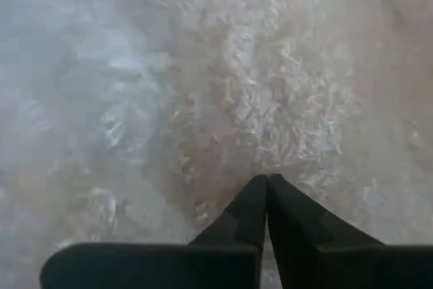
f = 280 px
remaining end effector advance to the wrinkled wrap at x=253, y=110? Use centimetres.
Roughly 1 cm ahead of the tips.
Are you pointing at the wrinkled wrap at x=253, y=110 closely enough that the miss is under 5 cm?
Yes.
